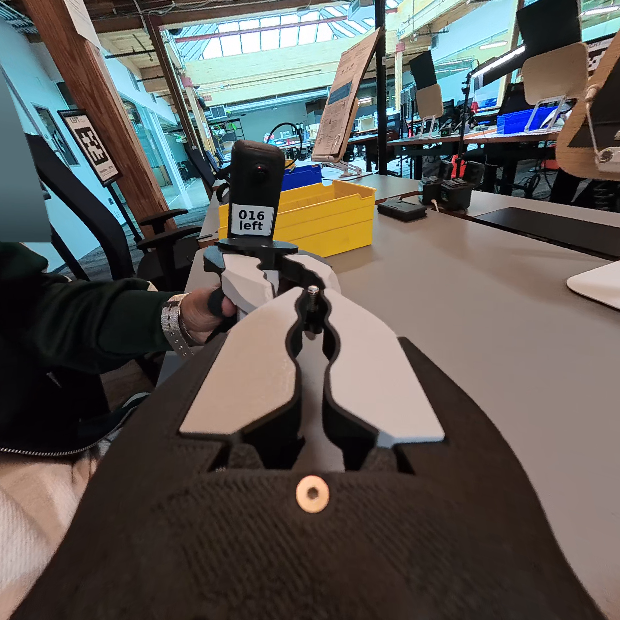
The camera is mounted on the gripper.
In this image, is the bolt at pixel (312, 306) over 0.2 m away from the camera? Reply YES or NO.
NO
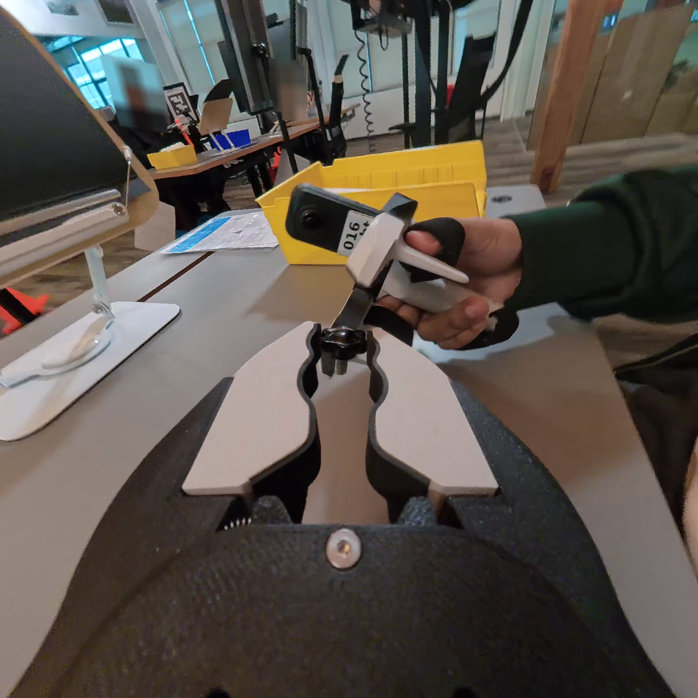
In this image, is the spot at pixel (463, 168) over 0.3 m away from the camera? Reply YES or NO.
YES
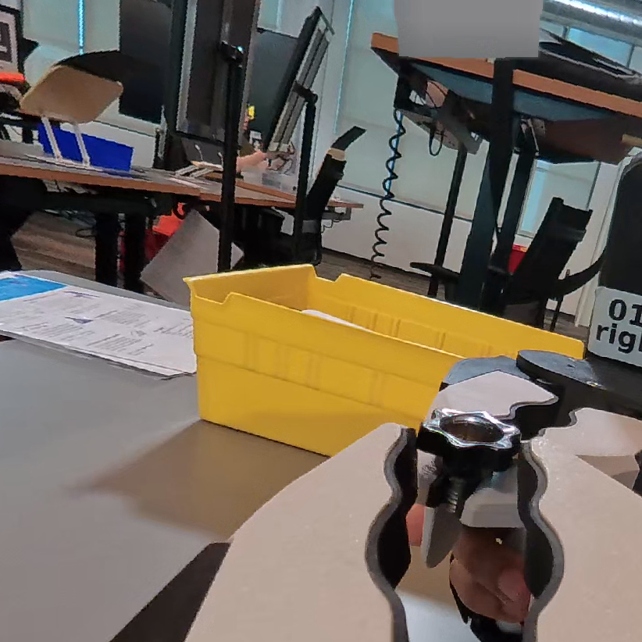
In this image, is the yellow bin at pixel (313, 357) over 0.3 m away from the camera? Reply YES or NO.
YES
